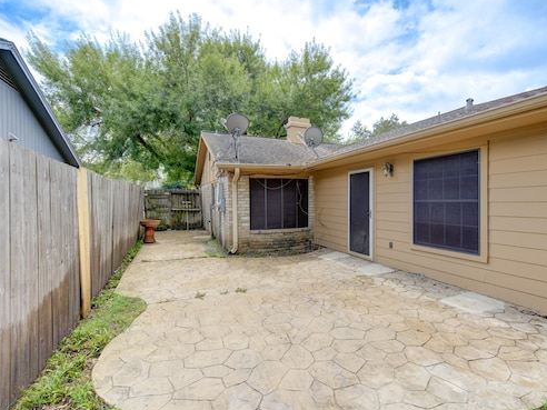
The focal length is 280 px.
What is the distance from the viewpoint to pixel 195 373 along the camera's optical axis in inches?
92.8

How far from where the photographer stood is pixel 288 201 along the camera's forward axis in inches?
306

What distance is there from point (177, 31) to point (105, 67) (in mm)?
4180

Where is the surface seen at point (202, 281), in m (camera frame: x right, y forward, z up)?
(-1.17, 5.00, -1.31)

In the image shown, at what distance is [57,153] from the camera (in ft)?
27.4

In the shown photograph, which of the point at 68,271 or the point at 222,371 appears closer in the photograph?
the point at 222,371

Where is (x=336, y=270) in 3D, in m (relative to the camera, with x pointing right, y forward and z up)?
(1.25, 5.45, -1.28)

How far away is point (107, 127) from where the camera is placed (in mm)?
15113

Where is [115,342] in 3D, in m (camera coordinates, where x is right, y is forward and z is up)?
(-1.52, 2.93, -1.34)

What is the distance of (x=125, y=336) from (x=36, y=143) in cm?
597

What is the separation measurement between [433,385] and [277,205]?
19.3ft

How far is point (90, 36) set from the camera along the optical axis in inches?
607

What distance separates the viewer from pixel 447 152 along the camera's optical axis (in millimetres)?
4260

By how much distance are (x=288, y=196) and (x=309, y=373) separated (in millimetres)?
5752

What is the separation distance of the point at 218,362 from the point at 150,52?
17566mm

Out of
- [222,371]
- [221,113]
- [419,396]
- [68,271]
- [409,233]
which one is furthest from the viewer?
[221,113]

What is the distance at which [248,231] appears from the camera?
742 centimetres

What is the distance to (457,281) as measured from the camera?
13.7 feet

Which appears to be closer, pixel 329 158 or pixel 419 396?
pixel 419 396

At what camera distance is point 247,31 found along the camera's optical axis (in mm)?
17336

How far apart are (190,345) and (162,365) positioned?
357 mm

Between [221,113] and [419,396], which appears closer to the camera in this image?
[419,396]

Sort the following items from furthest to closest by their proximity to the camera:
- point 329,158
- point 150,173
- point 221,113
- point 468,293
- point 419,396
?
point 150,173 → point 221,113 → point 329,158 → point 468,293 → point 419,396
